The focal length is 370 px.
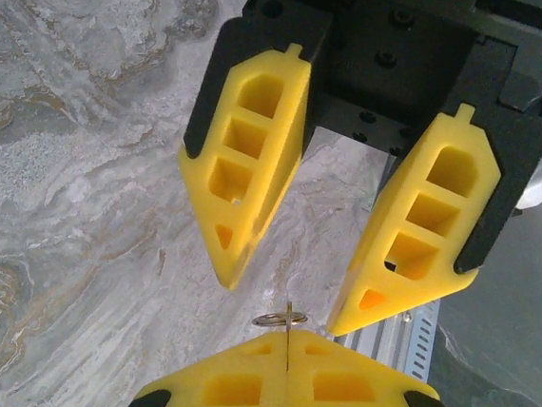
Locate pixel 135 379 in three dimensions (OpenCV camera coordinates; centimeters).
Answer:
(-10.8, 14.1, 29.5)

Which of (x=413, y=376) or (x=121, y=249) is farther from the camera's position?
(x=413, y=376)

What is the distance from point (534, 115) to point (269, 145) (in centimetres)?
6.7

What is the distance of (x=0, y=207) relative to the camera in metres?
0.290

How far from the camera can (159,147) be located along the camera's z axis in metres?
0.368

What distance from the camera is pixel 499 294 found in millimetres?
552

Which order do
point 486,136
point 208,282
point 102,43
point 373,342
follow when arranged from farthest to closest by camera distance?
point 373,342
point 102,43
point 208,282
point 486,136

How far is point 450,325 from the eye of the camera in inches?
18.98

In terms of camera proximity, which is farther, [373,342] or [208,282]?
[373,342]

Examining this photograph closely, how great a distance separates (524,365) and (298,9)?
634 mm

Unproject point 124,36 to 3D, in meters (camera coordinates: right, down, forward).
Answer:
(-0.150, -0.171, 0.387)

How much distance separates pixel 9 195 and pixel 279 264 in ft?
0.801

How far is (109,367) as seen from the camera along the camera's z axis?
289 millimetres

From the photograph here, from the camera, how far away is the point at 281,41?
0.099m

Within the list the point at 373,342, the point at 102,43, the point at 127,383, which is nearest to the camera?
the point at 127,383

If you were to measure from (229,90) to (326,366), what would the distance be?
2.77 inches

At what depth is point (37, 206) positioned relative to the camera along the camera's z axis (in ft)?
0.990

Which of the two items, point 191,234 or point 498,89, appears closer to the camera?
point 498,89

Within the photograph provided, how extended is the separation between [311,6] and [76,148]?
0.289 meters

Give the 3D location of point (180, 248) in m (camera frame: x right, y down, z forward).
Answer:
(-0.084, 0.042, 0.346)

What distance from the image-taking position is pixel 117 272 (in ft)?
1.032

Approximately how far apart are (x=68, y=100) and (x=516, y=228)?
0.687 meters

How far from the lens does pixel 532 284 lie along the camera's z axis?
602 millimetres
